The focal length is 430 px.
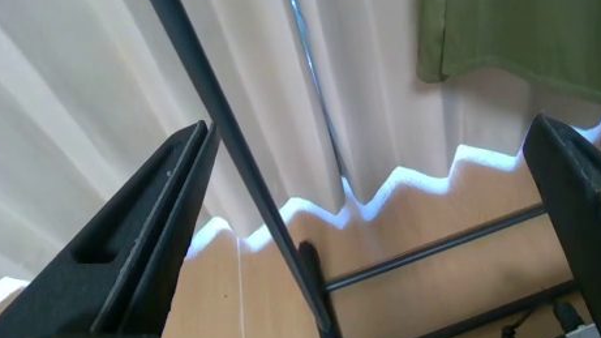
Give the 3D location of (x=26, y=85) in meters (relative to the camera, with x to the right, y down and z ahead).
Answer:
(-0.388, -0.120, 0.633)

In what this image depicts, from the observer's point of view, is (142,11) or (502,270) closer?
(142,11)

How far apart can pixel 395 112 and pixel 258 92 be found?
24.7cm

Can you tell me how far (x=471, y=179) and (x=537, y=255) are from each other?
0.694 feet

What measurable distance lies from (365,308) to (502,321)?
253 millimetres

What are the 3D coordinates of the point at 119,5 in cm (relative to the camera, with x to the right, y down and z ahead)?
(-22.4, -20.4, 54.0)

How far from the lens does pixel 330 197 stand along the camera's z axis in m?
0.845

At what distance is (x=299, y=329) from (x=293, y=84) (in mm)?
491

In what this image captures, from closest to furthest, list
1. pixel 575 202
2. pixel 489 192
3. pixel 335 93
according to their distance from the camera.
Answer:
1. pixel 575 202
2. pixel 335 93
3. pixel 489 192

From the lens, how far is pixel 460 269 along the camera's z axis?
826mm

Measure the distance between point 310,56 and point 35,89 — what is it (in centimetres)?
39.9

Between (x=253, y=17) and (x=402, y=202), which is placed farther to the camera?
(x=402, y=202)

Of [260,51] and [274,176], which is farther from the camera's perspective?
[274,176]

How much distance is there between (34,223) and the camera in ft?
2.882

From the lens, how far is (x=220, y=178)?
0.825 meters

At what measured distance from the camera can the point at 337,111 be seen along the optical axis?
68.0 centimetres

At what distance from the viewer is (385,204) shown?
37.39 inches

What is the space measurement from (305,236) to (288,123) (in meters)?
0.324

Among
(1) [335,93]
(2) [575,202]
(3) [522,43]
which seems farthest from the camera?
(1) [335,93]

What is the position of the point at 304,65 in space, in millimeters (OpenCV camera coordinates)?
(6, -145, 592)

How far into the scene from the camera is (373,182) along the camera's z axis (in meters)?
0.869

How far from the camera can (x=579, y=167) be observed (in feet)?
0.423

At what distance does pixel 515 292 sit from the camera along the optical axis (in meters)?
0.773
